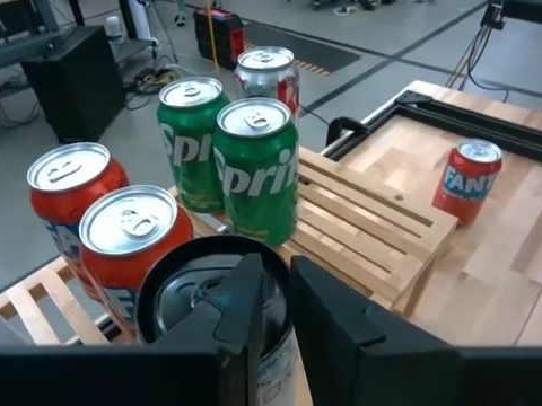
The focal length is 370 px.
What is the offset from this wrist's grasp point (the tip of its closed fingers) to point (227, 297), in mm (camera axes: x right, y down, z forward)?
(-10, -1, -35)

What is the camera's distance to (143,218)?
19.4 cm

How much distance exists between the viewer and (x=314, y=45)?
3.300 metres

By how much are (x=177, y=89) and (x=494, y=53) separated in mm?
3454

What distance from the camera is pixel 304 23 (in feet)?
12.306

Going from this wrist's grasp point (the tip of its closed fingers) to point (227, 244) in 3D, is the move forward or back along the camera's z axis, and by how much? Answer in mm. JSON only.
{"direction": "forward", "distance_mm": 26}

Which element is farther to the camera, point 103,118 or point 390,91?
point 390,91

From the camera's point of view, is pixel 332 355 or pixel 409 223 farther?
pixel 409 223

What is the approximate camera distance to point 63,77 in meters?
1.937

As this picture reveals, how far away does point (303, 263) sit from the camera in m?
0.099

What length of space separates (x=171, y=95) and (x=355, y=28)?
3.744 m

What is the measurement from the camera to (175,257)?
0.427 ft

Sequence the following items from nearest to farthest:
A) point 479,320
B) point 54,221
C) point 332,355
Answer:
point 332,355, point 54,221, point 479,320

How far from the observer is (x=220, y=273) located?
4.96 inches

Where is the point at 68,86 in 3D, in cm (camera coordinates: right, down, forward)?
(-114.7, -66.2, 197.8)

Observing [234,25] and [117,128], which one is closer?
[117,128]

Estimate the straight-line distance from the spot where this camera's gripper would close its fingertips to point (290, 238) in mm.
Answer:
235

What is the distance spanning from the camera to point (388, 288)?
303 millimetres

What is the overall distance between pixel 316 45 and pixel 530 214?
10.102ft

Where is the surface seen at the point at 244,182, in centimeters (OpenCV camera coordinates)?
(-2.0, -1.5, 27.1)

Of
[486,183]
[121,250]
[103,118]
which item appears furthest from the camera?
[103,118]

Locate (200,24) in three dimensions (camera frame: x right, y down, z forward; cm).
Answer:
(-59.8, -150.8, 304.4)

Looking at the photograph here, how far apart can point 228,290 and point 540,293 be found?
1.801ft

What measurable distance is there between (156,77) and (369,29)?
2.050 m

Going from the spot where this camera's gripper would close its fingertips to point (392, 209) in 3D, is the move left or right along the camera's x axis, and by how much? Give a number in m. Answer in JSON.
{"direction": "right", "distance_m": 0.117}

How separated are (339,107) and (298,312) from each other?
254.7 cm

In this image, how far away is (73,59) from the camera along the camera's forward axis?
6.639ft
